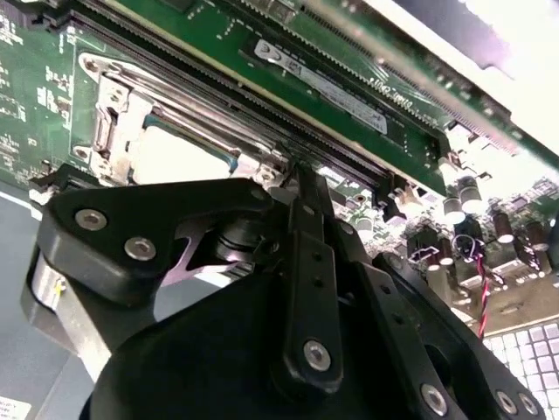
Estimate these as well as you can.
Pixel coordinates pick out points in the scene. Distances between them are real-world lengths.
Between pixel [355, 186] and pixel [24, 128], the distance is 16.5 cm.
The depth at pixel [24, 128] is 17.1 cm.
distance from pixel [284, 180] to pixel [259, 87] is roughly 6.9 cm
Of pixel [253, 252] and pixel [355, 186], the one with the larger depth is pixel [355, 186].
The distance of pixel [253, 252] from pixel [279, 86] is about 5.2 cm.
